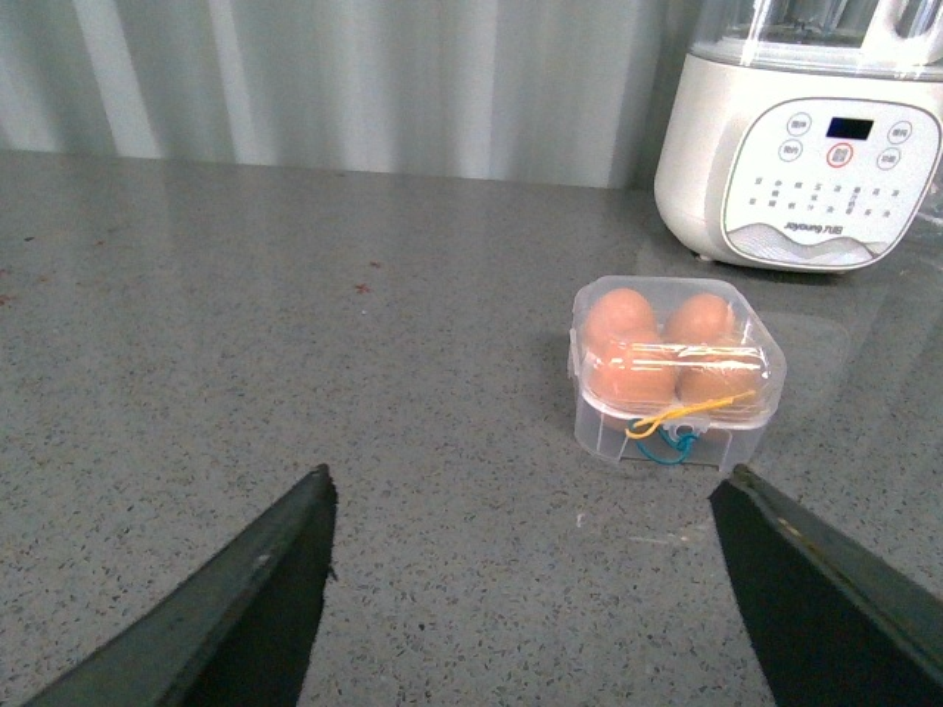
**In the direction the fingers point, how far is the box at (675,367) ahead of the jaws? A rough figure will do.**
About 7 inches

**What's the sideways correction so the jaws line up with the box? A rough figure will do.**
Right: 4 inches

